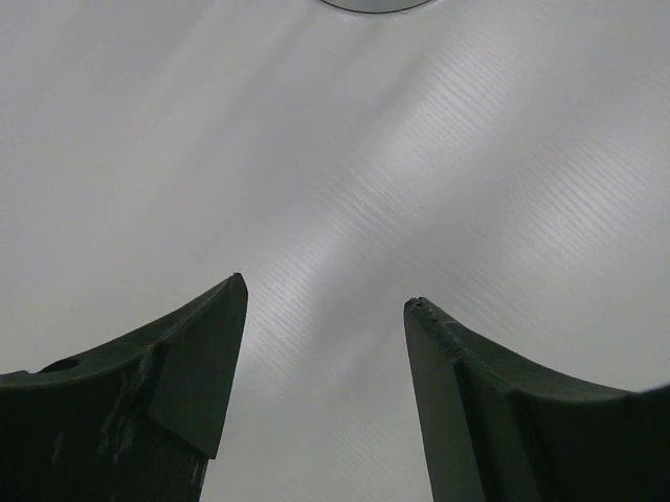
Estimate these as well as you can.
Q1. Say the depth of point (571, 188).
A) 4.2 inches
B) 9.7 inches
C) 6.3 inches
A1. B

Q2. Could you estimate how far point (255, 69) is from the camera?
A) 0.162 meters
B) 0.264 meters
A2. B

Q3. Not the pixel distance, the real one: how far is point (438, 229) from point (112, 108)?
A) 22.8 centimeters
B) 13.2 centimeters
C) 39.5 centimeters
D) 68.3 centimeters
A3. A

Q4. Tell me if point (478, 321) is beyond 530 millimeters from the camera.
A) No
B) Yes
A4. A

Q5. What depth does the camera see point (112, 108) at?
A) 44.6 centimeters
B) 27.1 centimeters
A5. B

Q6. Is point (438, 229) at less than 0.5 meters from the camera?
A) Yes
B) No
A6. A

